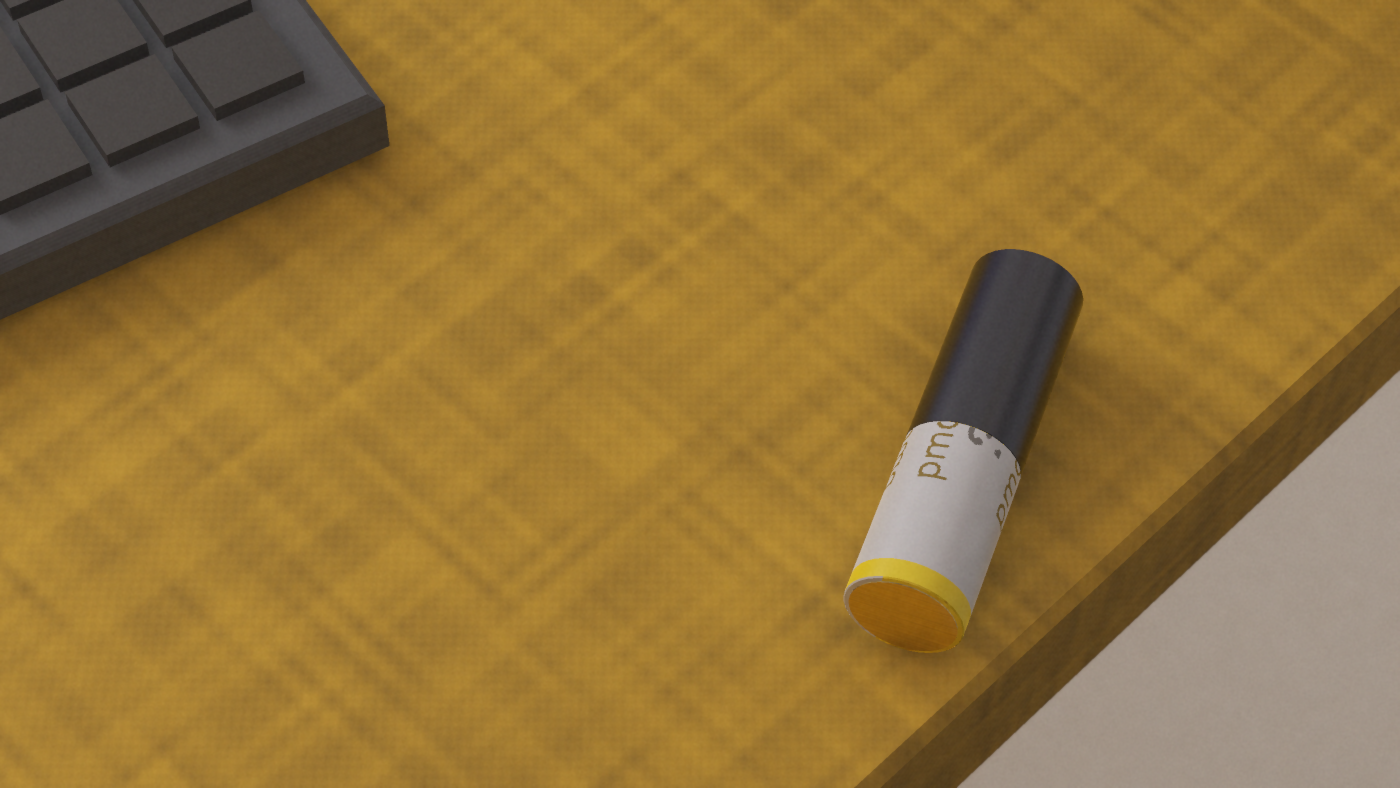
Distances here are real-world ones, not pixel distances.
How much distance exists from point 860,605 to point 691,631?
2.6cm

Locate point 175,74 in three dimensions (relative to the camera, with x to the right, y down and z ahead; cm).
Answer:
(-8.6, -5.3, 45.2)

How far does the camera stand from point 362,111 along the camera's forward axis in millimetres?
450

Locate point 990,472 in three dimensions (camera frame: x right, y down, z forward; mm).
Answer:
(43, 12, 403)

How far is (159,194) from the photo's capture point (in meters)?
0.438

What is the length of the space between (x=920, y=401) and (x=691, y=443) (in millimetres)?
37

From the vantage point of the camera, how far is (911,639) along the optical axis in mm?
401

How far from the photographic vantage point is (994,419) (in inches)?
16.05

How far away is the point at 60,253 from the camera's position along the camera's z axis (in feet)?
1.422

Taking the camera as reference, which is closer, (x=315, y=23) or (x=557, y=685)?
(x=557, y=685)

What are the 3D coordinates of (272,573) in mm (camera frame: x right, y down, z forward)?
(-64, 27, 411)

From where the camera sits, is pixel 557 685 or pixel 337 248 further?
pixel 337 248

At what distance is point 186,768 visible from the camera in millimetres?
392

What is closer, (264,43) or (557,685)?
(557,685)

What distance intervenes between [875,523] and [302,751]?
0.292 feet

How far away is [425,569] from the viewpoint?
1.352 ft

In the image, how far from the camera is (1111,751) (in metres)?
1.330

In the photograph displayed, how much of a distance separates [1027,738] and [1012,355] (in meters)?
0.942

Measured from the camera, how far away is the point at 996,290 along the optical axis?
0.422 meters

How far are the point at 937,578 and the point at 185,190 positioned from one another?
139mm

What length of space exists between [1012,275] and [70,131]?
153mm
